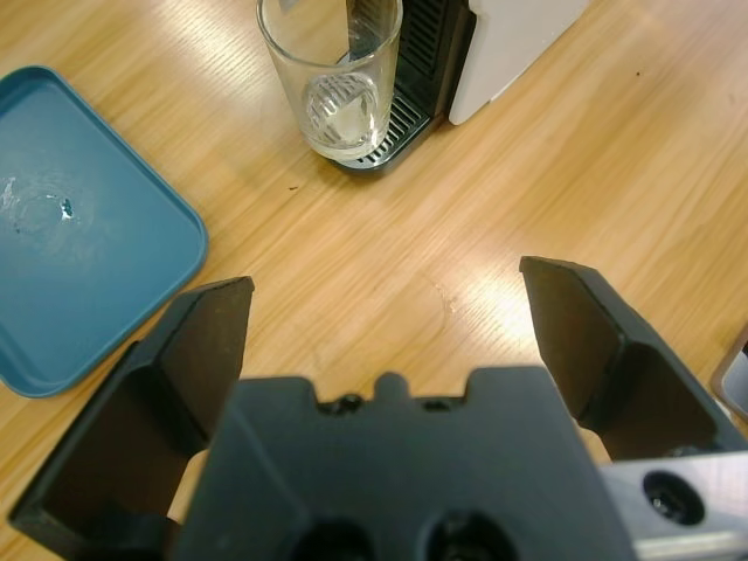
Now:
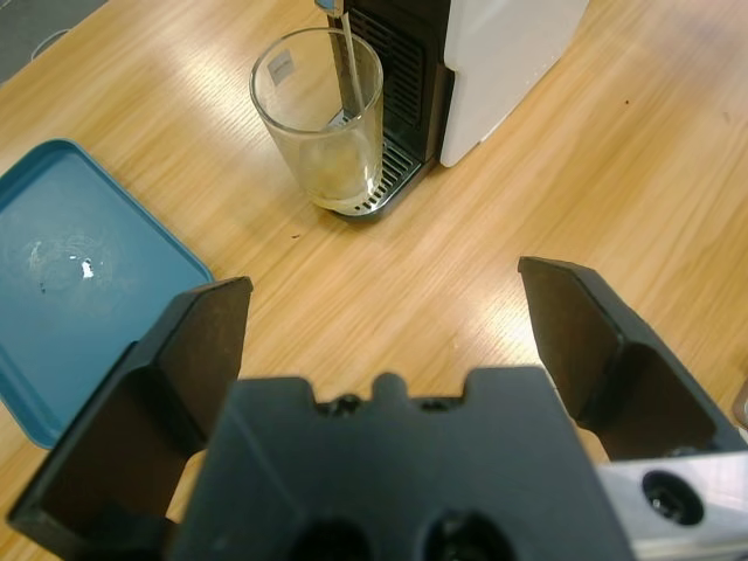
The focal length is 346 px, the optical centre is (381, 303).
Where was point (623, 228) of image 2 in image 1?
[624, 202]
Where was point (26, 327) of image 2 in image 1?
[0, 269]
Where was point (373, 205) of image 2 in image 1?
[377, 158]
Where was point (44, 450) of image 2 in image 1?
[24, 399]
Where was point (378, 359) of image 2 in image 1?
[375, 319]
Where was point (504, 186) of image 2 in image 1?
[511, 150]
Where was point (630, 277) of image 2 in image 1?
[626, 251]
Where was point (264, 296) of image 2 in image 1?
[259, 249]
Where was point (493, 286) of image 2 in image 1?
[494, 252]
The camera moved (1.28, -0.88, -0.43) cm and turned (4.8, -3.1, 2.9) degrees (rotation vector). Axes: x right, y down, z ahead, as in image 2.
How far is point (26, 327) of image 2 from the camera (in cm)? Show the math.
Same point in image 1: (0, 269)
Lens distortion: too large to triangulate
Depth by eye ~ 26.8 cm
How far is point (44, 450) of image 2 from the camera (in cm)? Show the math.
Same point in image 1: (24, 399)
Lens distortion: too large to triangulate
Depth by eye ~ 24.4 cm
